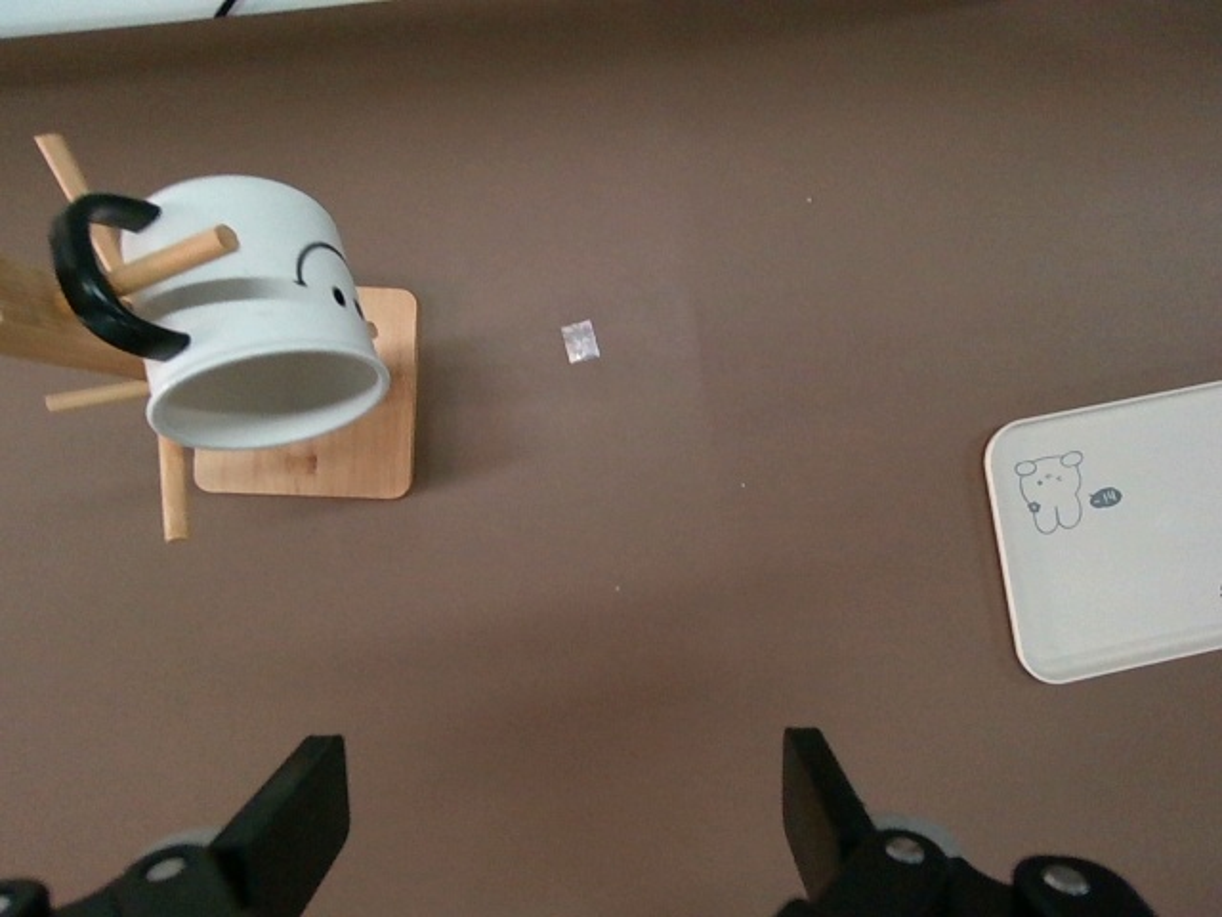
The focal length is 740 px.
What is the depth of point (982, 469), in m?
0.603
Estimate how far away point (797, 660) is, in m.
0.595
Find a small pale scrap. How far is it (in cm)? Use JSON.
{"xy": [579, 335], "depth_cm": 58.2}
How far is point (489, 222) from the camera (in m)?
0.576
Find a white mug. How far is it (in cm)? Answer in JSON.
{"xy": [252, 342], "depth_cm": 28.0}
